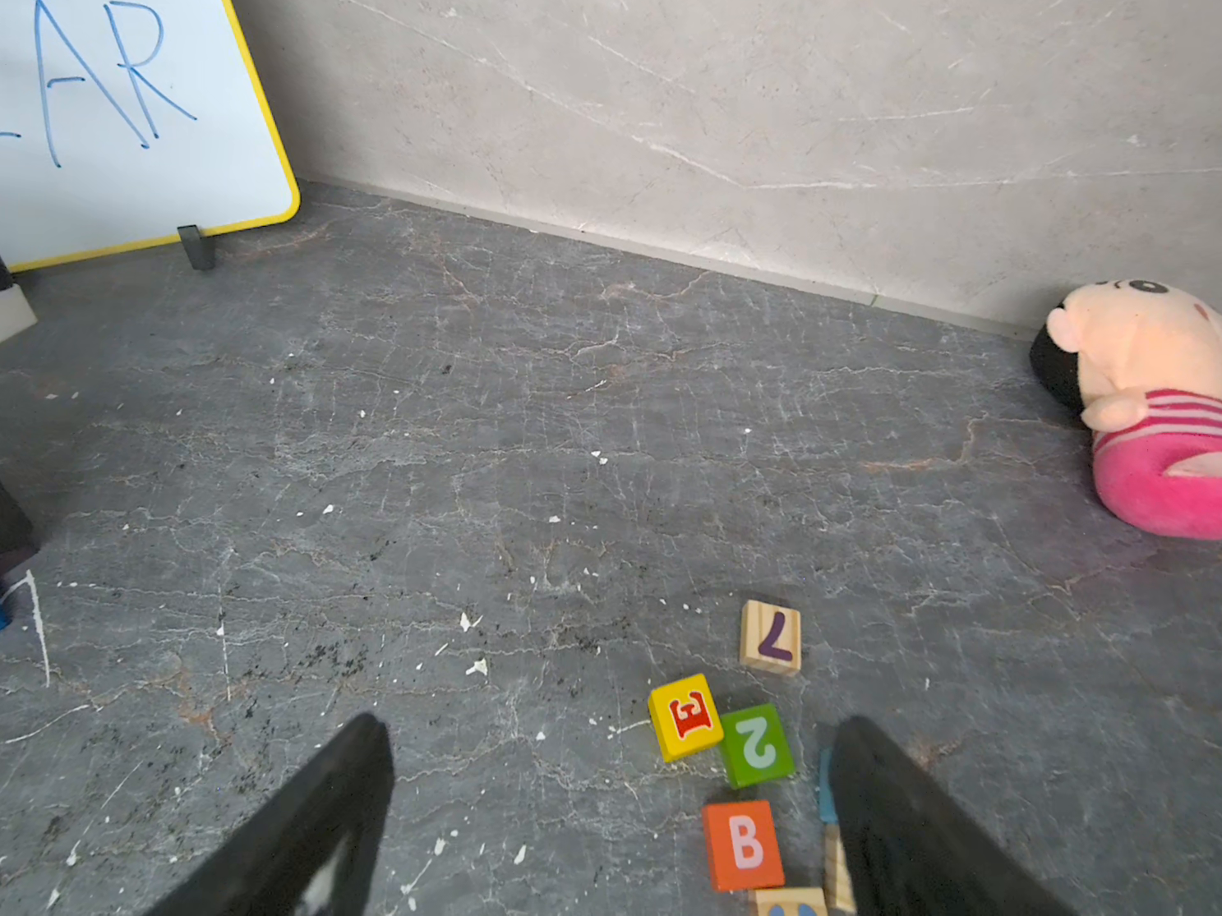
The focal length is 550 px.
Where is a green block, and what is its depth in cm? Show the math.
Pixel: (756, 749)
Edge pixels: (721, 753), (785, 737)
Apparent size = sqrt((785 - 721)^2 + (753 - 737)^2) = 66 px
True size: about 3.3 cm
Distance from the camera = focal length * true size / apparent size = 550 * 3.3 / 66 = 27.5 cm
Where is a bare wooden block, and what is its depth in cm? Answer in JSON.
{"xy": [772, 626], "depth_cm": 30.4}
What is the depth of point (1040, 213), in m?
0.440
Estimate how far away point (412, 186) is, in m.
0.543
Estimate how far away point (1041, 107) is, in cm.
39.0
